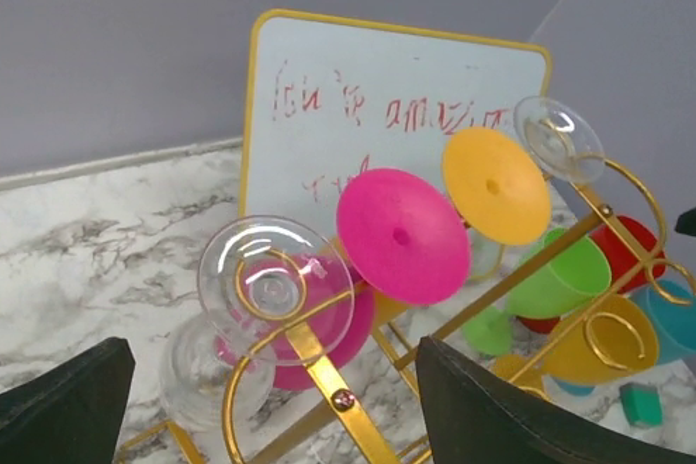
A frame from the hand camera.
Prompt: Does the left side of the frame lie nearer to the teal cube at pixel <641, 408> than the right side does?
Options: yes | no
Response: no

Prompt: Of the left or right border of the picture, which does the teal cube at pixel <641, 408> sit nearer to?
Options: right | left
Response: right

